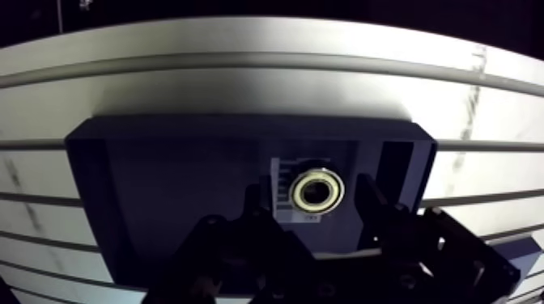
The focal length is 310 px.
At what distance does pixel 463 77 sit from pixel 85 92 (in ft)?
0.797

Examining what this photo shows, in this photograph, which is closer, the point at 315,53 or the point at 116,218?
the point at 315,53

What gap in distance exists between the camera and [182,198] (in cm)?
19.8

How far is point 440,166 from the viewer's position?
0.644 ft

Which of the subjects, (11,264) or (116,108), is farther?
(11,264)

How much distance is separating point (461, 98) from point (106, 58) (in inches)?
8.76

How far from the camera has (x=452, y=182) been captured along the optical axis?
0.665 feet

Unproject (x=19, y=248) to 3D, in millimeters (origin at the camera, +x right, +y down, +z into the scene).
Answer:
(-247, 96, 237)

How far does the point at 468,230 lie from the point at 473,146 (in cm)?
11.3

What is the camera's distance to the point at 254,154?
7.21 inches

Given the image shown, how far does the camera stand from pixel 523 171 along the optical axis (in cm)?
20.1

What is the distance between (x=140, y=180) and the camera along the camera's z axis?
0.192 m

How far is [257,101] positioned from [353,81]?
0.185ft

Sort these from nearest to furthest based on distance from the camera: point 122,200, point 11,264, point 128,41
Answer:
point 128,41, point 122,200, point 11,264

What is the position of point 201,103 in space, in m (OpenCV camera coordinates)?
(-0.033, -0.029, 0.173)

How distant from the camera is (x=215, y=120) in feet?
0.548

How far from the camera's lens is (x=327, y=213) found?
0.669ft

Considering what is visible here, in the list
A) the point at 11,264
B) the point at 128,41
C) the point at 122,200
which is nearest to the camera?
the point at 128,41

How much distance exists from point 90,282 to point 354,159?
267 mm

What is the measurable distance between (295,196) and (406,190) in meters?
0.068

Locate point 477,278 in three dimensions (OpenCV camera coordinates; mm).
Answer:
(82, 47, 89)

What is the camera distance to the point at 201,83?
168 mm
